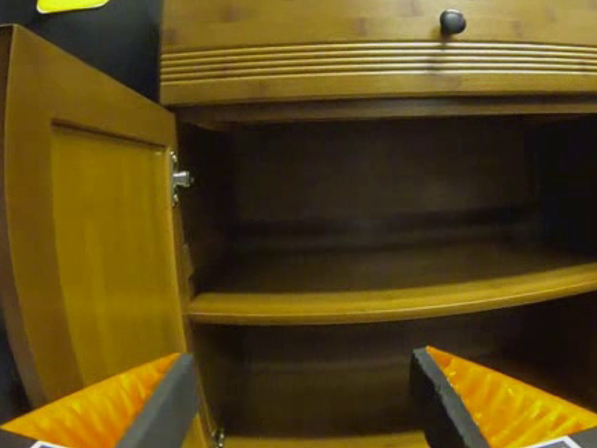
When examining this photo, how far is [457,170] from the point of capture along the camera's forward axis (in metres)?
0.743

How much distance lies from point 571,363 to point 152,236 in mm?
685

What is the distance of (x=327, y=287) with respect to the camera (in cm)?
52.1

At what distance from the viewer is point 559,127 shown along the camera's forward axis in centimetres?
62.3

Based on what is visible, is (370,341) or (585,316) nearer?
(585,316)

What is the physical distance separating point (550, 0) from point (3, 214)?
1.672 ft

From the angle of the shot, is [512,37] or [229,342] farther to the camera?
[229,342]

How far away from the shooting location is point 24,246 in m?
0.141

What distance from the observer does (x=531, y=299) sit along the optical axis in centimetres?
42.2

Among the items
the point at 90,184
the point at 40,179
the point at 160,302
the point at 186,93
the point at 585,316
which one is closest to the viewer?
the point at 40,179

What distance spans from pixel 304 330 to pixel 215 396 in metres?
0.278

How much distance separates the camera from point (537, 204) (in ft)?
2.382

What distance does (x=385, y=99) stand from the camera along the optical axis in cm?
39.1

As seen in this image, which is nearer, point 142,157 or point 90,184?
point 90,184

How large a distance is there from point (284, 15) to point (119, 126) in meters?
0.229

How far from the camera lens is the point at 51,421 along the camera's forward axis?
0.322ft

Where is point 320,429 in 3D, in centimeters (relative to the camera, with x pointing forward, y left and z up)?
(61.1, -3.3, -36.2)

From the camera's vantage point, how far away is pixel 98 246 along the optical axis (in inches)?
8.66

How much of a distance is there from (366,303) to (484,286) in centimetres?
14.4

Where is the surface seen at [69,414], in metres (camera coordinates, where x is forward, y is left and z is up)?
(0.105, 0.064, -0.066)

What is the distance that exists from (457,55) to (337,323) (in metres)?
0.320

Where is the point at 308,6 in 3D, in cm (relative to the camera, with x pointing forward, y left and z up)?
(37.7, -1.0, 23.7)

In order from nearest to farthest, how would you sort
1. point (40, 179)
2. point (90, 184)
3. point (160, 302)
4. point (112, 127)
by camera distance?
point (40, 179)
point (90, 184)
point (112, 127)
point (160, 302)
